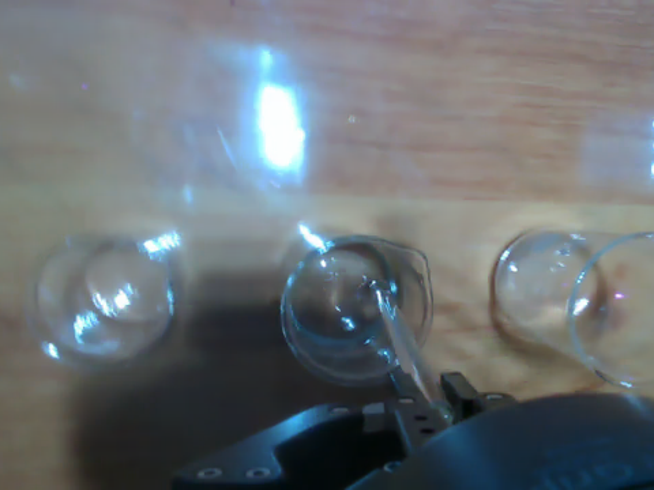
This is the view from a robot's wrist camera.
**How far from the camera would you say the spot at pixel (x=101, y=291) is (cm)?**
Approximately 40.1 centimetres.

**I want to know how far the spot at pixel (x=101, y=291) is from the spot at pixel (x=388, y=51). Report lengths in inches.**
I'd say 9.8 inches.

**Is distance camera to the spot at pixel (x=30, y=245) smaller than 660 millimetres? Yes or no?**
yes

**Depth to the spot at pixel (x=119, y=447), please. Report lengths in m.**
It's about 0.411 metres away.

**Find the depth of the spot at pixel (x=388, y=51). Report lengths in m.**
Approximately 0.414 metres.

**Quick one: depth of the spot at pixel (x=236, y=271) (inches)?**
Its depth is about 16.2 inches.

